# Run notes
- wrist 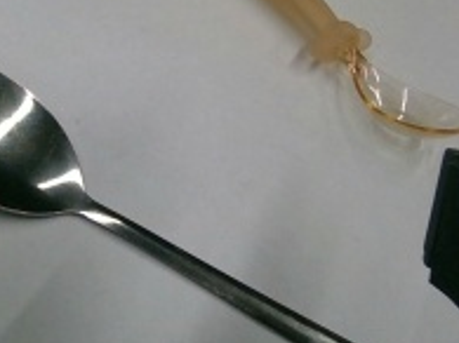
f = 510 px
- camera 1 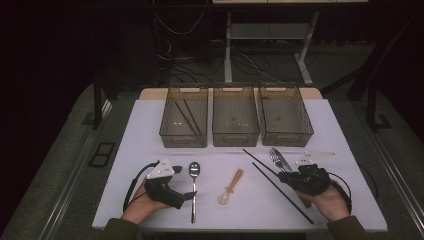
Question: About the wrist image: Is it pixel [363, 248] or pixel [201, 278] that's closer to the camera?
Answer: pixel [201, 278]

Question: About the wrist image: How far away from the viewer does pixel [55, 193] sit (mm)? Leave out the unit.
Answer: 136

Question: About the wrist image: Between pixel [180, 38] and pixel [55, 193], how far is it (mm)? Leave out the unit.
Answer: 84

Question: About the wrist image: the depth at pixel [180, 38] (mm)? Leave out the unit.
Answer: 191

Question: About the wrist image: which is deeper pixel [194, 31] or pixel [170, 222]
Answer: pixel [194, 31]

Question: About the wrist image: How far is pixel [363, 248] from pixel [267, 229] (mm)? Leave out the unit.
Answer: 28

